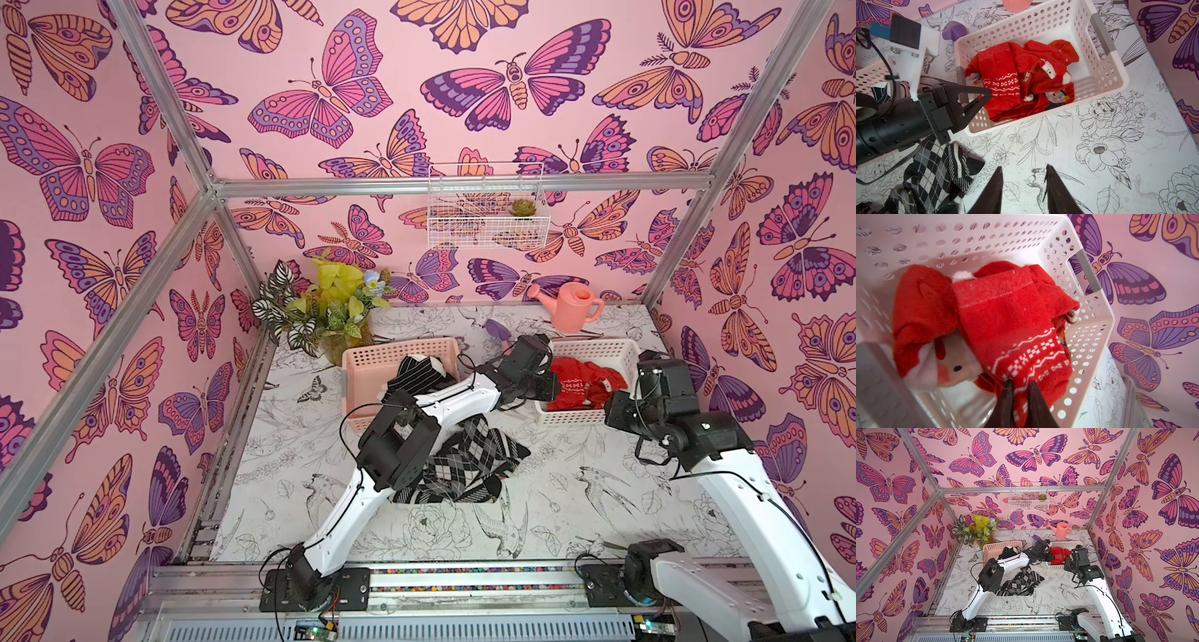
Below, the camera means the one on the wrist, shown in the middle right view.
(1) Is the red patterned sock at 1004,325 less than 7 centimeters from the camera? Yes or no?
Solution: No
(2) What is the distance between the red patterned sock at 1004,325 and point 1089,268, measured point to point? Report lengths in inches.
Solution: Just about 8.4 inches.
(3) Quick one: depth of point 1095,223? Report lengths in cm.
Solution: Close to 32.5 centimeters.
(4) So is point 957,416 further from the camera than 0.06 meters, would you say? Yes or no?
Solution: Yes
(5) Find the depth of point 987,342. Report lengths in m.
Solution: That's 0.087 meters.
